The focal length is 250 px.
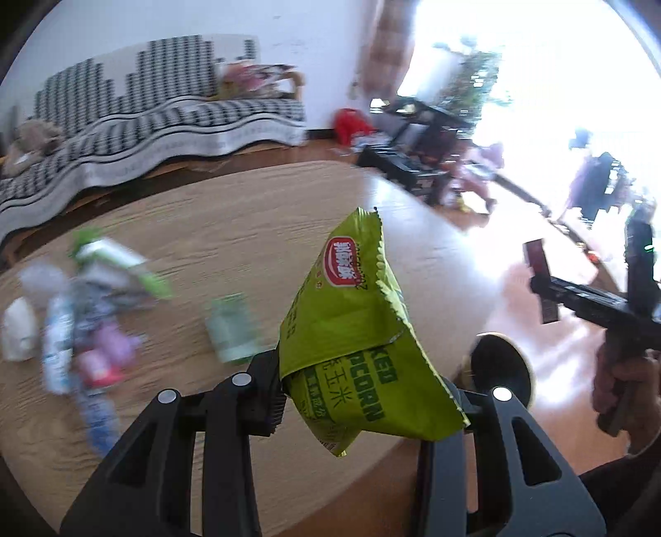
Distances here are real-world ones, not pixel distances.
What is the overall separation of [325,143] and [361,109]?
63.1 cm

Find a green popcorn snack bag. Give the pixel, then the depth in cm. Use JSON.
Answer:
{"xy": [355, 326], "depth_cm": 7.2}

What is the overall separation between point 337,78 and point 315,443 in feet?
8.082

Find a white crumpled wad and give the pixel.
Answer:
(19, 331)

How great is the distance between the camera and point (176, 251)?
30.3 cm

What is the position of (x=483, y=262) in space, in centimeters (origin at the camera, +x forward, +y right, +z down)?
(41.4, 28.2, -1.1)

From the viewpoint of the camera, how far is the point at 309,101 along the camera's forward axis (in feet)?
5.942

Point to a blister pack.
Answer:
[58, 343]

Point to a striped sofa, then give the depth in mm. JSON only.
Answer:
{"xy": [145, 111], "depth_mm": 864}

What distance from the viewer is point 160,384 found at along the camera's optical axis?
18.1cm

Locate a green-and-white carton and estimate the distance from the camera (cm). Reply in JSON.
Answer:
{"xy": [120, 260], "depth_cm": 18.0}

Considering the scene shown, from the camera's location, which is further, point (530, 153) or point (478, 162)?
point (530, 153)

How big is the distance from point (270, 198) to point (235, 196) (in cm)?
6.5

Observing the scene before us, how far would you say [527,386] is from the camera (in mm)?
447

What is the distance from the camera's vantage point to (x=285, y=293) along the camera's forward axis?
290 mm

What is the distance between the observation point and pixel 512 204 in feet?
7.230

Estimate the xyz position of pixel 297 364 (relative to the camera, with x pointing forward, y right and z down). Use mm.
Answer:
(74, -11, 29)

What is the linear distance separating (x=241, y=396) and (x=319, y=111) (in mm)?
2362

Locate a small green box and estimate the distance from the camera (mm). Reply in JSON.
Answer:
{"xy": [231, 326], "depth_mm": 212}

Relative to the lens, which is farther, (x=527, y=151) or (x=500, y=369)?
(x=527, y=151)

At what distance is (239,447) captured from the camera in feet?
0.158

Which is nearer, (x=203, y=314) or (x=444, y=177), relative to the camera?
(x=203, y=314)

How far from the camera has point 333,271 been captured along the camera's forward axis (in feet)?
0.270
